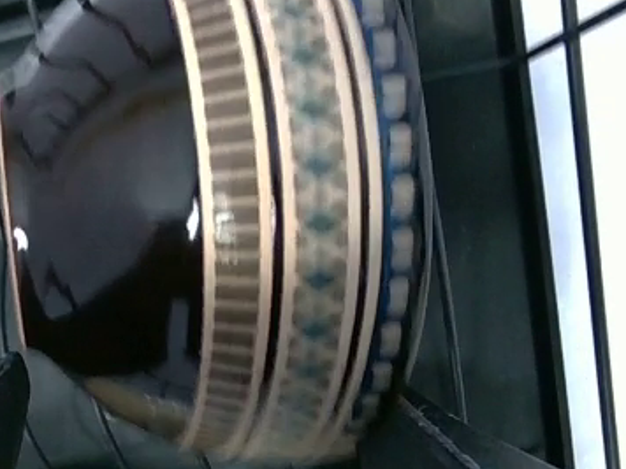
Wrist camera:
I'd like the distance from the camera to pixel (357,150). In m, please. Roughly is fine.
0.11 metres.
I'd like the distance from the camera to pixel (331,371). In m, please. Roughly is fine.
0.11 metres.
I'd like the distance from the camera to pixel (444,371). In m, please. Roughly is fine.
0.23 metres.
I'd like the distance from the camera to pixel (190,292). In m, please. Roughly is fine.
0.11 metres.
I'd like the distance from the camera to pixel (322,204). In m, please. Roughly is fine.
0.10 metres.
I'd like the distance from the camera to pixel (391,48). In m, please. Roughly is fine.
0.11 metres.
